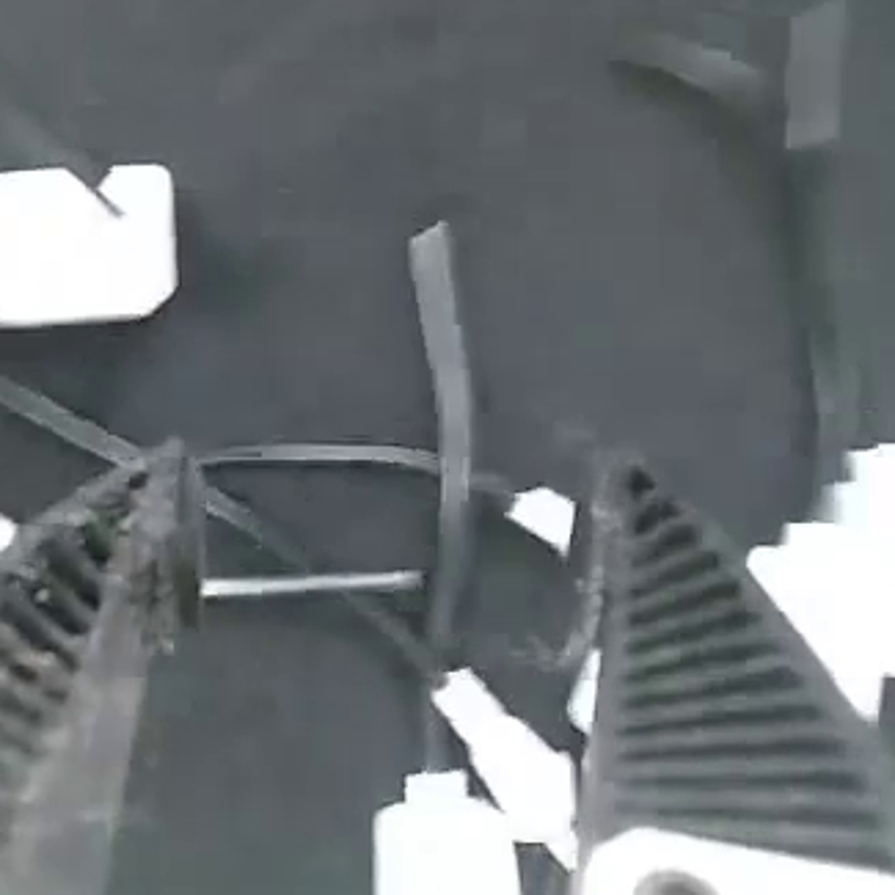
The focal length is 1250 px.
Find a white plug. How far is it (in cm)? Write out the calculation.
Position in the image: (20, 249)
Opposite edges: (34, 172), (43, 326)
Span in pixels = sqrt((43 - 34)^2 + (326 - 172)^2) = 154 px
Physical span ≈ 3.4 cm
Distance = focal length * physical span / span in pixels = 1250 * 3.4 / 154 = 27.6 cm
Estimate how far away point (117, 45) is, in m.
0.298
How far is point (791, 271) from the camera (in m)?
0.322
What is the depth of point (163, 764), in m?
0.297
